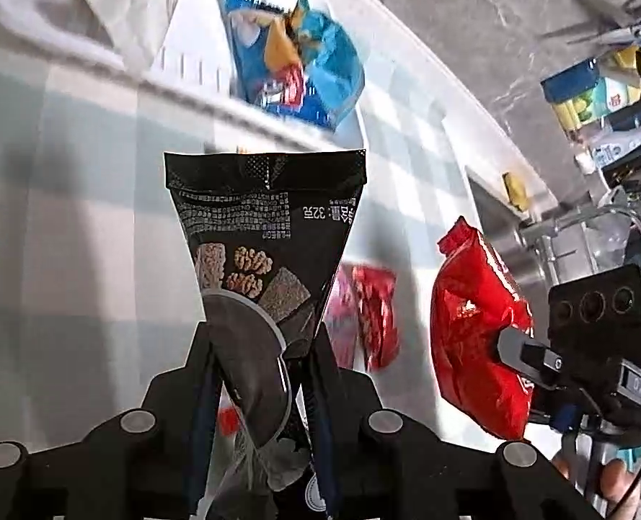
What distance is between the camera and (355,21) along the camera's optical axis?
1.434 feet

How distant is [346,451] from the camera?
0.077 meters

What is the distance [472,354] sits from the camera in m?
0.196

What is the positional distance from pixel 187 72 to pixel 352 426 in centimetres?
24.2

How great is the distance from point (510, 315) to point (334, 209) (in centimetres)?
13.2

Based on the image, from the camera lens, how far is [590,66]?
0.589 meters

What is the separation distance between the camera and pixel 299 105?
0.908 feet

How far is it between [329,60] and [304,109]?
0.166 feet

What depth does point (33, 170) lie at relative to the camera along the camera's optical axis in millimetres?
162

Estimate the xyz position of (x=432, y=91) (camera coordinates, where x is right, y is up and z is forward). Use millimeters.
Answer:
(165, 234, 591)

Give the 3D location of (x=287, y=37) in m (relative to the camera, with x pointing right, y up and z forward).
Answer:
(-0.020, 0.154, 0.284)

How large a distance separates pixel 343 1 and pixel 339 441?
17.48 inches

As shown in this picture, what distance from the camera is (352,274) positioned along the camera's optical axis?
0.326m

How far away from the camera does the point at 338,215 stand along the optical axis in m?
0.103

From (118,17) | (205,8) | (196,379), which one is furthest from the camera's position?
(205,8)

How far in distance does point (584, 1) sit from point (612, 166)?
1.049m

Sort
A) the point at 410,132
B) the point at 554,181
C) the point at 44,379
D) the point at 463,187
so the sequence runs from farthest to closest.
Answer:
the point at 554,181 → the point at 463,187 → the point at 410,132 → the point at 44,379

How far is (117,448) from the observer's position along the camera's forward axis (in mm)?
69

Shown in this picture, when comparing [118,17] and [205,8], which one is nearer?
[118,17]

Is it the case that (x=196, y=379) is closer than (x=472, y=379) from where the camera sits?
Yes

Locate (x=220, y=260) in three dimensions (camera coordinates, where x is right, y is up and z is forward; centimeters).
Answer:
(-2.2, 0.0, 9.6)

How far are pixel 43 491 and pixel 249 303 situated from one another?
5.8 centimetres

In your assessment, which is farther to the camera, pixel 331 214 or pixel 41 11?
pixel 41 11
